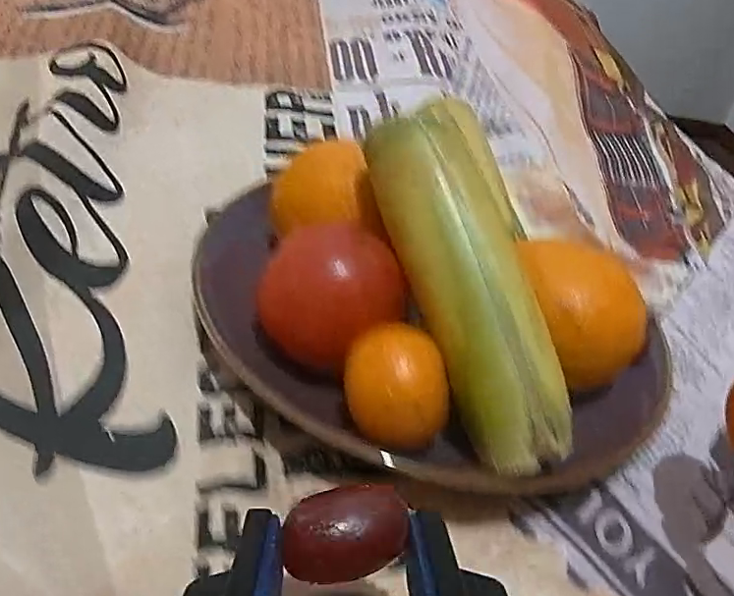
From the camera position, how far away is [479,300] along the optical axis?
16.7 centimetres

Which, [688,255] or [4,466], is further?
[688,255]

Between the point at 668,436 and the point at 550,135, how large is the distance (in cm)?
21.7

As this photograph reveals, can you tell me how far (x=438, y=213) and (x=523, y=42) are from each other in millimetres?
335

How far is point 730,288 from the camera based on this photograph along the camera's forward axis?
30.5 centimetres

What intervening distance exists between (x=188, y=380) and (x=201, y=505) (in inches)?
1.83

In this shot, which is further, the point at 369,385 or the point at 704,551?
the point at 704,551

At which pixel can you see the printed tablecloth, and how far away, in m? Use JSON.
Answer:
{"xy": [33, 292], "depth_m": 0.208}

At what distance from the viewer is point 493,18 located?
18.07 inches

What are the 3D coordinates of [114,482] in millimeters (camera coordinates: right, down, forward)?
(-77, 54, 165)

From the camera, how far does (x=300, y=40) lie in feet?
1.347

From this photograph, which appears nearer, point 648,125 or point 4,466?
point 4,466

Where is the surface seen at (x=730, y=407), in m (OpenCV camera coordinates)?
(0.112, 0.030, 0.159)

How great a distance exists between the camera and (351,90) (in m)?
0.376

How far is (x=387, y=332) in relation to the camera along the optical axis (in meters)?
0.168

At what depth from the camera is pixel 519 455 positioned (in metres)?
0.157

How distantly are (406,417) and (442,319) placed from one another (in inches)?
1.20

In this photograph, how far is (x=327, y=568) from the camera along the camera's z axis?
0.110 m
